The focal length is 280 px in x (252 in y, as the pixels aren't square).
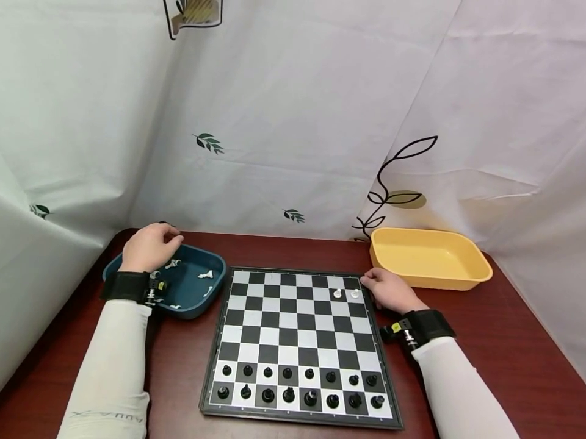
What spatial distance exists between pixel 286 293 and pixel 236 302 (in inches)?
4.33

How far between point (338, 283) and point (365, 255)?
15.9cm

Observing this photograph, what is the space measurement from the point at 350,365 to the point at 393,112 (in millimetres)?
496

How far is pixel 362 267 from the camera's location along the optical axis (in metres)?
0.70

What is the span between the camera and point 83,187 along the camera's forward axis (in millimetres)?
486

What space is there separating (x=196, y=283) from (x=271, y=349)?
0.765 ft

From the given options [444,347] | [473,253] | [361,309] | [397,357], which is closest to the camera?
[444,347]

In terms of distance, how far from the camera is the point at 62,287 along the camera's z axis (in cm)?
48.6

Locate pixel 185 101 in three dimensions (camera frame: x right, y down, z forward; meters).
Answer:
(-0.193, -0.234, 0.490)

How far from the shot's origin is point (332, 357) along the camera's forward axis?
20.10 inches

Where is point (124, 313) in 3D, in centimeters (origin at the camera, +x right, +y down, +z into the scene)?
(-26.5, 16.4, 41.9)

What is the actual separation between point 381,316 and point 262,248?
338 millimetres

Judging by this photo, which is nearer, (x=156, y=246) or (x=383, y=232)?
(x=156, y=246)

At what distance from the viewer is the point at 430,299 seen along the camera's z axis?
65.7 cm

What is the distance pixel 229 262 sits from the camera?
0.67 meters

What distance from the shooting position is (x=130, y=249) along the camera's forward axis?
0.48 meters

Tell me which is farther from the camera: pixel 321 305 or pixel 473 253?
pixel 473 253

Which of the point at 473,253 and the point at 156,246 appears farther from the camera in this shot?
the point at 473,253

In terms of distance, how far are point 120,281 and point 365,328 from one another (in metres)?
0.46

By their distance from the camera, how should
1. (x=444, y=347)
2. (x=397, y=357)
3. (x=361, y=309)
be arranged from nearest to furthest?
(x=444, y=347)
(x=397, y=357)
(x=361, y=309)

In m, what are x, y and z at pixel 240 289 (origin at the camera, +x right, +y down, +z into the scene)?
(-0.115, 0.169, 0.604)

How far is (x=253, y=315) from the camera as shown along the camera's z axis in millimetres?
561

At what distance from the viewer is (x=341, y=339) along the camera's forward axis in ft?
1.77
